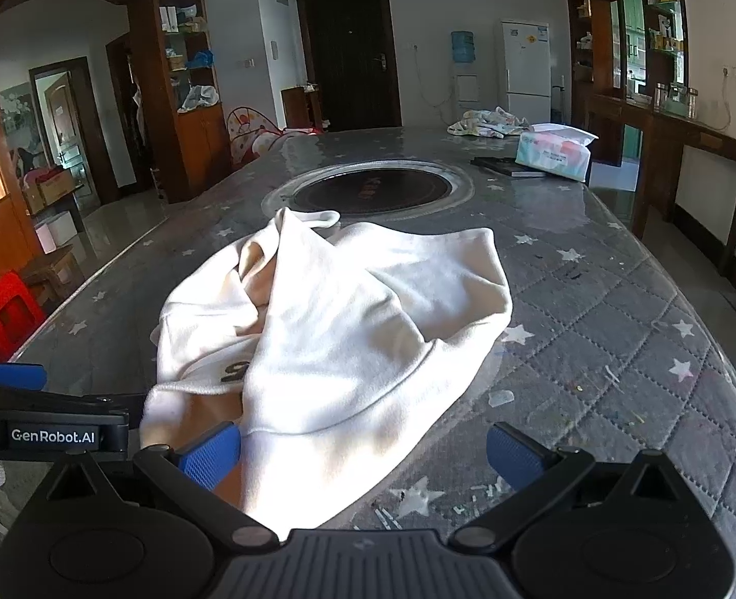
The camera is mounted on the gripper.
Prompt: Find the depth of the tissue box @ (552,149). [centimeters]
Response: 52 centimeters

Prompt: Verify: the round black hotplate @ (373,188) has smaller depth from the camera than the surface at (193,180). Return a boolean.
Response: True

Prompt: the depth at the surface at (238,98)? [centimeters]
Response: 336 centimeters

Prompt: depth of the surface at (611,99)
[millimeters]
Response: 1469 millimeters

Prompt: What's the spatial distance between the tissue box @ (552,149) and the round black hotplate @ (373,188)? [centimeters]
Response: 30 centimeters

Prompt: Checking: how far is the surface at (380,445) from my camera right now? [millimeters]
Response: 171 millimeters

